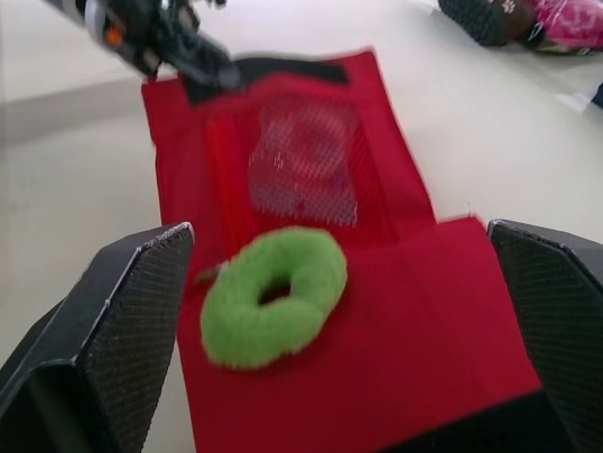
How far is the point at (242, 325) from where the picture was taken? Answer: 190 mm
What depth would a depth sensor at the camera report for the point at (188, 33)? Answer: 304 mm
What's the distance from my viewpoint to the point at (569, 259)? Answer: 73 mm
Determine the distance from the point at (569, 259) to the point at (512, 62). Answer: 553 mm
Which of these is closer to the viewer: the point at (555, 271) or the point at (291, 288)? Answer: the point at (555, 271)
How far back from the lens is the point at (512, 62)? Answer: 536 mm
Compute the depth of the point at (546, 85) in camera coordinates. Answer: 502 mm
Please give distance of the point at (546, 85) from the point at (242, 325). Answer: 486 mm
